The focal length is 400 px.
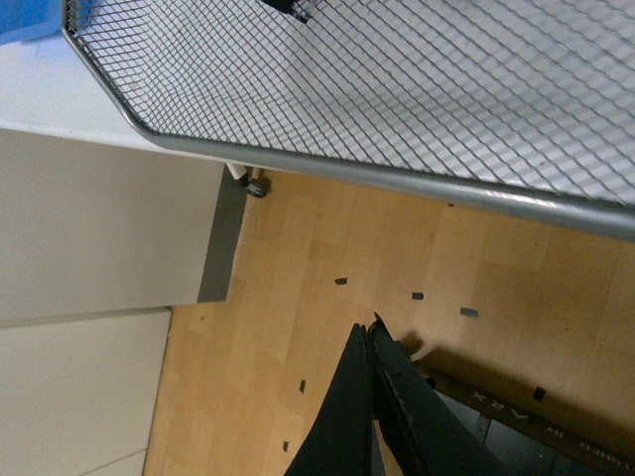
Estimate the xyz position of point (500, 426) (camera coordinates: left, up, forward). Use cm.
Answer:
(-34.4, -34.8, 73.9)

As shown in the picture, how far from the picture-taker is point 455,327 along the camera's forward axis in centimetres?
94.8

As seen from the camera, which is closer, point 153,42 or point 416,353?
point 153,42

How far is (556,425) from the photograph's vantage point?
31.54 inches

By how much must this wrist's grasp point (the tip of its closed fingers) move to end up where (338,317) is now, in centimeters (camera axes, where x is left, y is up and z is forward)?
(-5.3, -19.7, 105.7)

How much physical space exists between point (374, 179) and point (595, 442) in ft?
3.09

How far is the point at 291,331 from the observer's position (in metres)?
1.27

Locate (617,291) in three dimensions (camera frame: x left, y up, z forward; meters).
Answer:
(-0.591, -0.095, 0.771)

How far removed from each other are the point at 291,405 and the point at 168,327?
692mm

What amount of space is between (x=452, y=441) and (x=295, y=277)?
1.21m

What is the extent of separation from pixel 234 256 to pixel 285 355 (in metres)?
0.41

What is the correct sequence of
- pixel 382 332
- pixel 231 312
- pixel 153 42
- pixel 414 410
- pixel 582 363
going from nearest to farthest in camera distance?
pixel 414 410 → pixel 382 332 → pixel 153 42 → pixel 582 363 → pixel 231 312

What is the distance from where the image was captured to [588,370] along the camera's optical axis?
0.79m

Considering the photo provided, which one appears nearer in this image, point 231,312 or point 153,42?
point 153,42

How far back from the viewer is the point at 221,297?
147.2cm

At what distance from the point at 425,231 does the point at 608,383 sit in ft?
1.60

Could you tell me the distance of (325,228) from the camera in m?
1.20

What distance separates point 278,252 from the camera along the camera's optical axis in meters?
1.31

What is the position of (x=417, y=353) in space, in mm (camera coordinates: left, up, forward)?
(-253, -282, 1004)

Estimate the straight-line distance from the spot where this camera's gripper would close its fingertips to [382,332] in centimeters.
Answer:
1.1

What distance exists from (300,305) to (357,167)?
45.74 inches

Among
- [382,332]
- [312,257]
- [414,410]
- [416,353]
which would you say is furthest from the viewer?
[312,257]

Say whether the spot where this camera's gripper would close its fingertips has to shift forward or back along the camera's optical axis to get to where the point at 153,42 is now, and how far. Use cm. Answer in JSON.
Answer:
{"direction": "forward", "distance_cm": 8.2}

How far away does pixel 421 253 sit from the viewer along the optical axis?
3.314 ft

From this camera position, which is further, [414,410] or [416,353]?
[416,353]

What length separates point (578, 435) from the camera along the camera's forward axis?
0.78m

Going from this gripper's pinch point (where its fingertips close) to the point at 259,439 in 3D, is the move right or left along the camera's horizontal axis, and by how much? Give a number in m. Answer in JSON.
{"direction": "left", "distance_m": 0.207}
